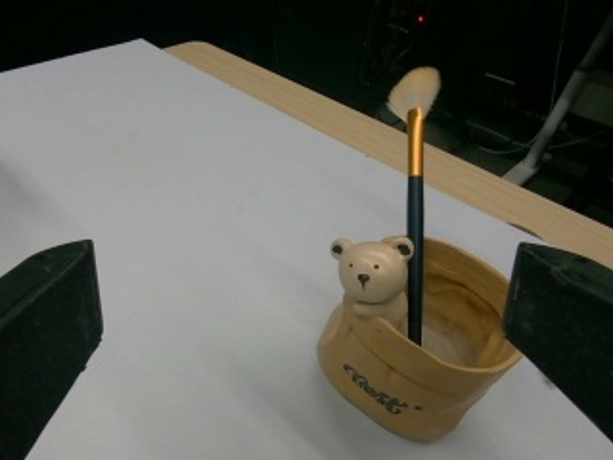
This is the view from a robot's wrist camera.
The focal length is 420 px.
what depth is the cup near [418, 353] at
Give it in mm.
The camera sees the cup near [418, 353] at a depth of 170 mm.

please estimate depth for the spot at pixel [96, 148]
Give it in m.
The spot at pixel [96, 148] sits 0.378 m from the camera.

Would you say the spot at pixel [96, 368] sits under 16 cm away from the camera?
no

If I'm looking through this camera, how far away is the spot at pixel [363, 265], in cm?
Relative to the camera, the spot at pixel [363, 265] sits at a depth of 16.8 cm.

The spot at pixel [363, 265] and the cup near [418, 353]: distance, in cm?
A straight line from the spot at pixel [363, 265] to the cup near [418, 353] would be 4.1 cm long.

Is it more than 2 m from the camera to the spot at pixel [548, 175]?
no

